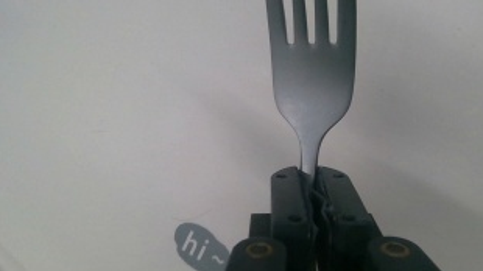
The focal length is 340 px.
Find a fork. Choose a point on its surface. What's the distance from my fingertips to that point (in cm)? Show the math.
Where the fingertips would meet: pixel (305, 194), depth ≈ 11.2 cm
Fork: pixel (312, 66), depth ≈ 9.0 cm
Forward = object depth − fingertip depth = 9.0 − 11.2 = -2.2 cm
Right of the fingertips ≈ 0.0 cm
Down from the fingertips ≈ -3.5 cm
Total distance = √(forward² + right² + down²) = √((-2.2)² + 0.0² + (-3.5)²) = 4.1 cm
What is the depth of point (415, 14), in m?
0.15
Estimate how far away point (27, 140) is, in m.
0.19
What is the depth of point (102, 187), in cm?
17.4
